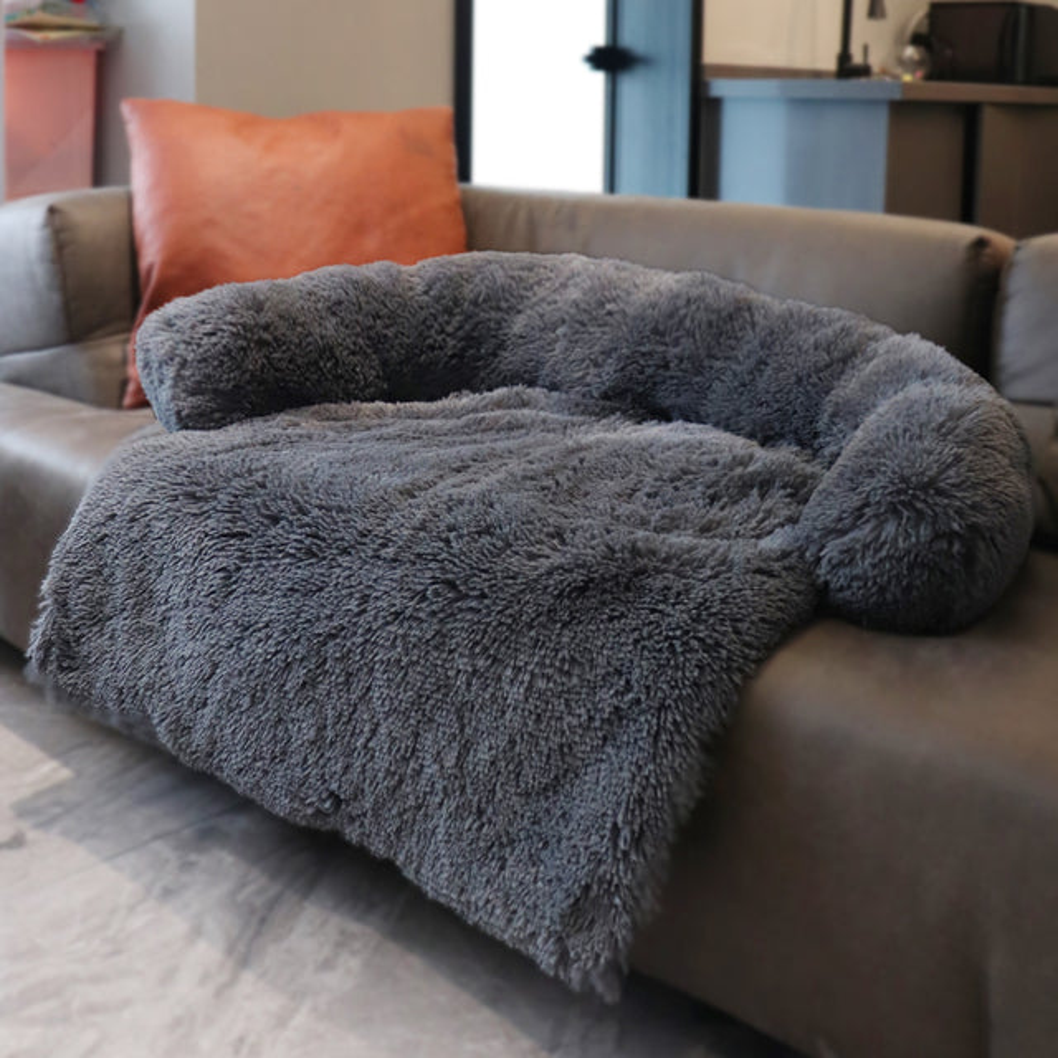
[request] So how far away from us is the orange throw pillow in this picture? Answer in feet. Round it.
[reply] 10 ft
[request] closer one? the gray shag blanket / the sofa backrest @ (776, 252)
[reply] the gray shag blanket
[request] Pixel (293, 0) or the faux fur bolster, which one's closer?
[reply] the faux fur bolster
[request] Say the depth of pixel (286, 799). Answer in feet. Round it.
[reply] 8 ft
